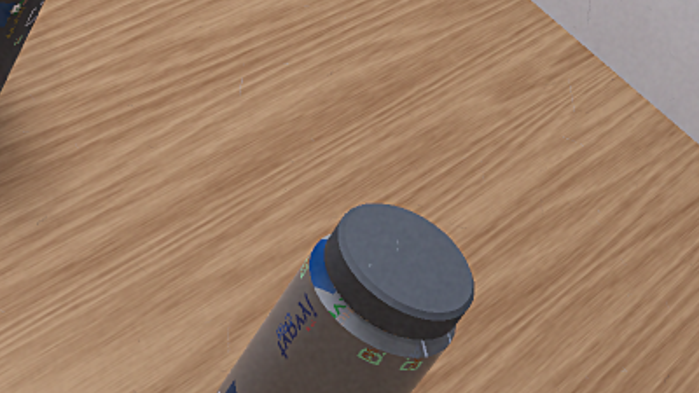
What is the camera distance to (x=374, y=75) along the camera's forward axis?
954 millimetres

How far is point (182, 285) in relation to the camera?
772 mm

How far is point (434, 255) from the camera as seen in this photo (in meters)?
0.680

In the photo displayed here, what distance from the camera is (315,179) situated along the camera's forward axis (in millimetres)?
868

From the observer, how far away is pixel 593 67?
106.9cm
